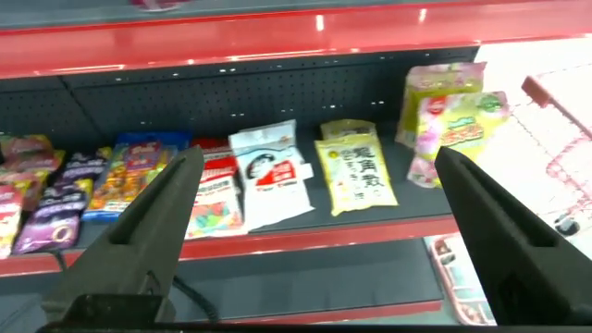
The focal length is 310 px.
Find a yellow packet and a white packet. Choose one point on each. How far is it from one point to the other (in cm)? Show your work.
Yellow packet: pixel (357, 171), depth ≈ 65.1 cm
White packet: pixel (268, 176), depth ≈ 62.9 cm
Gap across the image ≈ 18.6 cm
Depth gap = 65.1 − 62.9 = 2.2 cm
Distance = √(gap across the image² + depth gap²) = √(18.6² + 2.2²) = 18.7 cm
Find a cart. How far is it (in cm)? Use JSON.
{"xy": [455, 276], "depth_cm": 95.8}
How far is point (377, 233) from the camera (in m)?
0.62
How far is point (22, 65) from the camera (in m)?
0.27
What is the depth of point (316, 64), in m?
0.66
